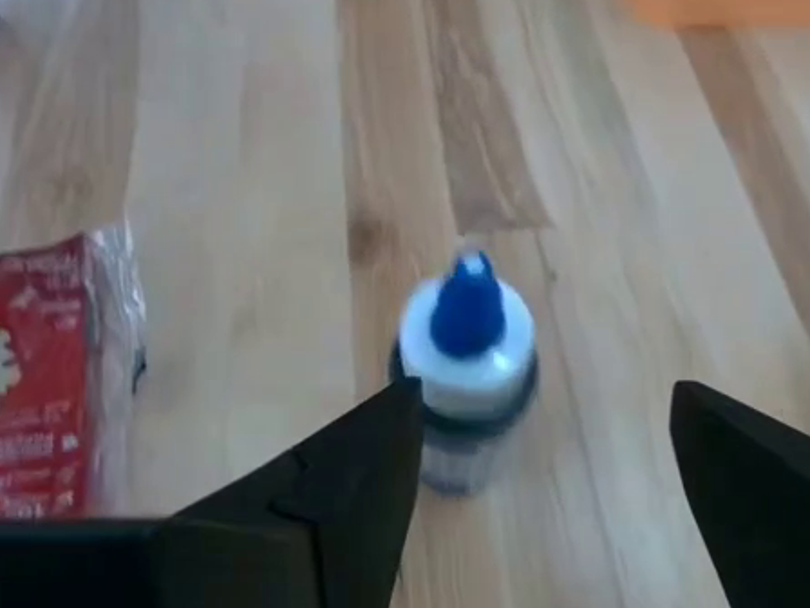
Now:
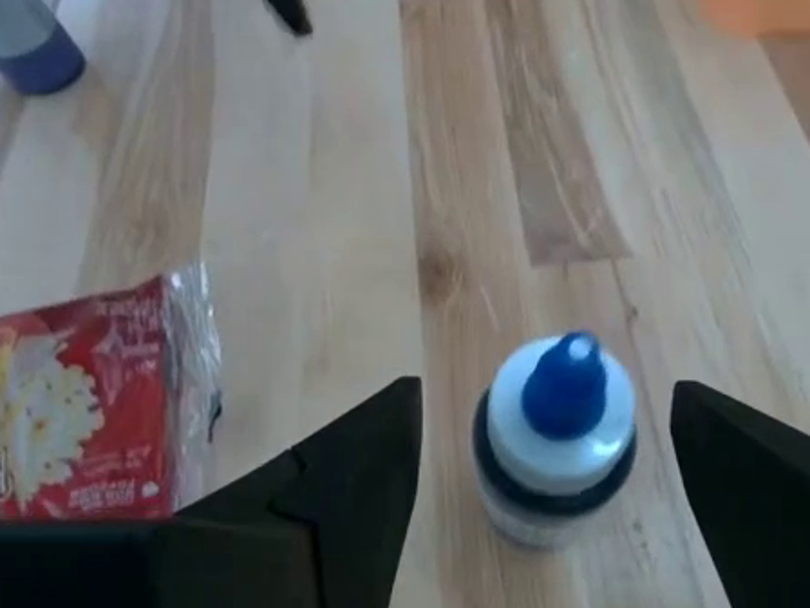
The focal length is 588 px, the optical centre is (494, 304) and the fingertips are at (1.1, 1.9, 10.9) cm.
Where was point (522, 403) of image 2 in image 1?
[429, 328]
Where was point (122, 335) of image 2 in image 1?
[39, 291]
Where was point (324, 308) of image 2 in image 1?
[252, 274]
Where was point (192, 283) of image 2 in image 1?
[116, 242]
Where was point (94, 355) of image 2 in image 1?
[10, 311]
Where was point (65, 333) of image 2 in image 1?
out of view
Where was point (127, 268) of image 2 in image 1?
[45, 226]
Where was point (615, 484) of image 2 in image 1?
[522, 403]
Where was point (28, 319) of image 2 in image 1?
out of view
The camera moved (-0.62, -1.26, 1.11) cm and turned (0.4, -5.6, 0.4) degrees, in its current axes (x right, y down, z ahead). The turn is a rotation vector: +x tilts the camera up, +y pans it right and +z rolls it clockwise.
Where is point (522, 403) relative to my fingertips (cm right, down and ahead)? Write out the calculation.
In image 1: (429, 328)
Lens distortion: small
Without the rotation = (429, 328) rotated by (-0.4, 5.6, -0.4) degrees = (487, 332)
Shift in y = 332 − 403 = -71 px
Pixels from centre = 332 − 304 = 28 px
Depth = (focal length × move down − pixels from centre × move ahead) / shift = (588 × (-1.26) − 28 × 1.11) / (-71) = (-740.88 − 31.08) / (-71) = -771.96 / (-71) = 10.9 cm
Right of the camera = (x − centre x) × depth / focal length = (522 − 494) × 10.9 / 588 = 0.5 cm
Down from the camera = (y − centre y) × depth / focal length = (403 − 304) × 10.9 / 588 = 1.8 cm
From the fingertips = (right, down, depth) − fingertips = (0.5, 1.8, 10.9) − (1.1, 1.9, 10.9) = (-0.6, -0.1, 0.0) cm
Between the fingers? yes
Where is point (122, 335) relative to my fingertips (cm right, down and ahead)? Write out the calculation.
In image 1: (39, 291)
Lens distortion: small
Without the rotation = (39, 291) rotated by (-0.4, 5.6, -0.4) degrees = (125, 299)
Shift in y = 299 − 335 = -36 px
Pixels from centre = 299 − 304 = -5 px
Depth = (focal length × move down − pixels from centre × move ahead) / shift = (588 × (-1.26) − (-5) × 1.11) / (-36) = (-740.88 − (-5.55)) / (-36) = -735.33 / (-36) = 20.4 cm
Right of the camera ≈ -13.1 cm
Down from the camera ≈ 1.1 cm
From the fingertips = (right, down, depth) − fingertips = (-13.1, 1.1, 20.4) − (1.1, 1.9, 10.9) = (-14.2, -0.8, 9.5) cm
Between the fingers? no
